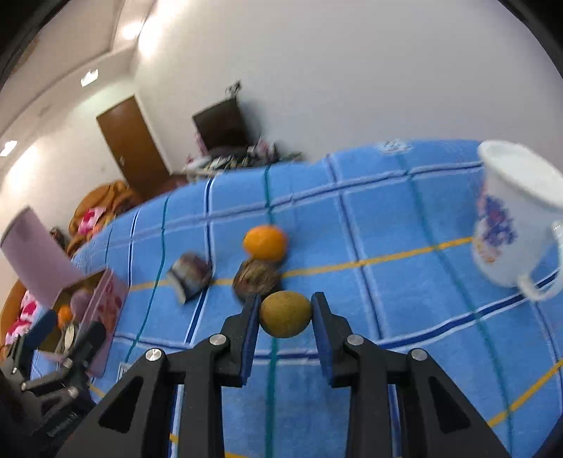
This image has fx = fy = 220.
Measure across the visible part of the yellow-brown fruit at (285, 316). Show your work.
Actual size ~ 2.6 cm
Edge pixels: (285, 290), (285, 338)
Apparent size = 338 - 290 = 48 px
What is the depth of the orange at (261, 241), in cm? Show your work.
Actual size ~ 4.3 cm
Edge pixels: (243, 238), (287, 246)
Apparent size = sqrt((287 - 243)**2 + (246 - 238)**2) = 45 px
Depth = focal length * actual size / apparent size = 220 * 4.3 / 45 = 21.0 cm
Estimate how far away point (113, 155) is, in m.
2.86
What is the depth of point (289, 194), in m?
0.23
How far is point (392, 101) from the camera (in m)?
0.79
